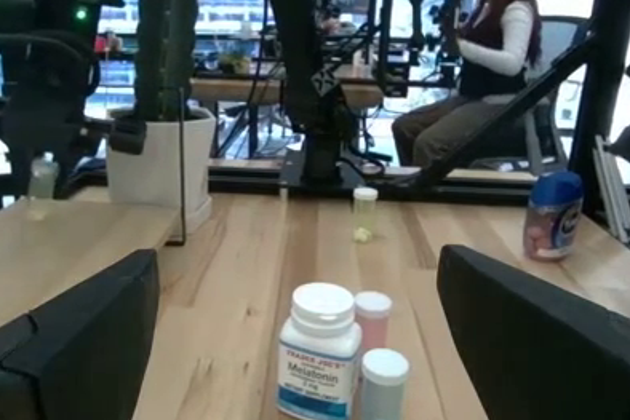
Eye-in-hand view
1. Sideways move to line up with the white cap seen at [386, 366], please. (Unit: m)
0.067 meters to the right.
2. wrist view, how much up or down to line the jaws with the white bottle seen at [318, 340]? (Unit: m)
0.144 meters down.
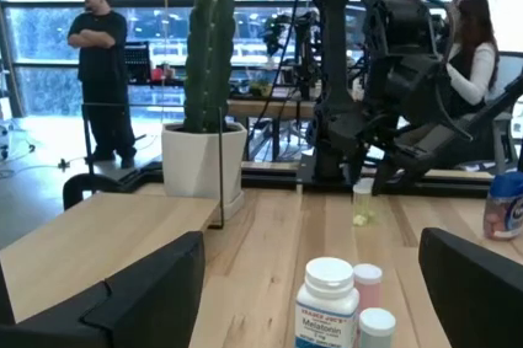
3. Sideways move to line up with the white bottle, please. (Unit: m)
0.030 meters to the right.
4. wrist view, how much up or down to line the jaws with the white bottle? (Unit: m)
0.139 meters down.
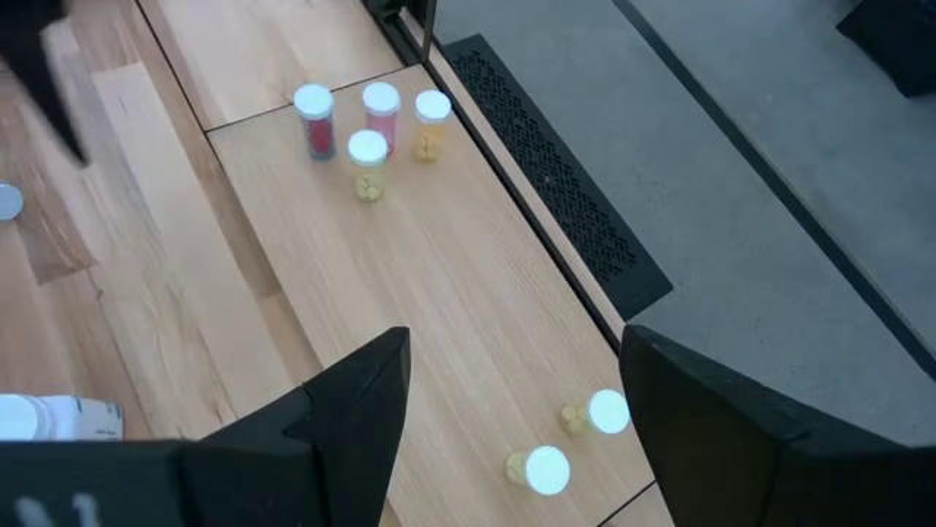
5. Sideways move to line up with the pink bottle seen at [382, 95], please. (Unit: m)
0.080 meters to the left.
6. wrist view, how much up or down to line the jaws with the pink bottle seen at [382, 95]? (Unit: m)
0.050 meters up.
